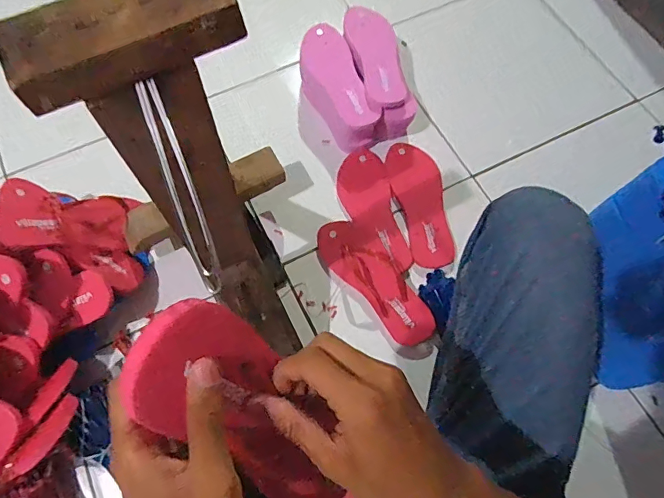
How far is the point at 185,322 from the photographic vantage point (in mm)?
244

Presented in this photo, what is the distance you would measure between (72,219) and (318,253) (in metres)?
0.394

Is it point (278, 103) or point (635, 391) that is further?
point (278, 103)

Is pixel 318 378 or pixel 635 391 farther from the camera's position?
pixel 635 391

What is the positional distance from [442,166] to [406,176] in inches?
3.14

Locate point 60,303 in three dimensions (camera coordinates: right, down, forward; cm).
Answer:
(-39.7, 8.0, 62.8)

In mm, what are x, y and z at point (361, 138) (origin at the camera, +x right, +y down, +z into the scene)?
(54, -210, 868)

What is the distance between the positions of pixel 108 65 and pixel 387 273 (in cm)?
56.1

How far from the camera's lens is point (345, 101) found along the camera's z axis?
800 millimetres

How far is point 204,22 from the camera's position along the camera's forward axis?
10.18 inches

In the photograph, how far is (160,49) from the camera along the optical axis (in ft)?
0.833

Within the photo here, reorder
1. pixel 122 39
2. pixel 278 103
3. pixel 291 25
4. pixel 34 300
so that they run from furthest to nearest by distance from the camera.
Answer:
pixel 291 25
pixel 278 103
pixel 34 300
pixel 122 39

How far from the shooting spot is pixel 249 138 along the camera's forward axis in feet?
2.915

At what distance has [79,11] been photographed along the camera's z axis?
0.790 ft

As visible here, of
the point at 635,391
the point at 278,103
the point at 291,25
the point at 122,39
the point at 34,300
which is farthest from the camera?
the point at 291,25

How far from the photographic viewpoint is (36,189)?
0.672 metres

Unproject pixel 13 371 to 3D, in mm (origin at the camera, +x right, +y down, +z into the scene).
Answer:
(-419, 161, 561)

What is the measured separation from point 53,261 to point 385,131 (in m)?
0.576

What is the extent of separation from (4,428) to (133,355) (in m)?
0.459

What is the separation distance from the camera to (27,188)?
0.672 m

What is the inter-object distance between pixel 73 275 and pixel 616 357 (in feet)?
2.680

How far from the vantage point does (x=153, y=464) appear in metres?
0.223

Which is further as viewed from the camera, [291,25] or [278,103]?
[291,25]
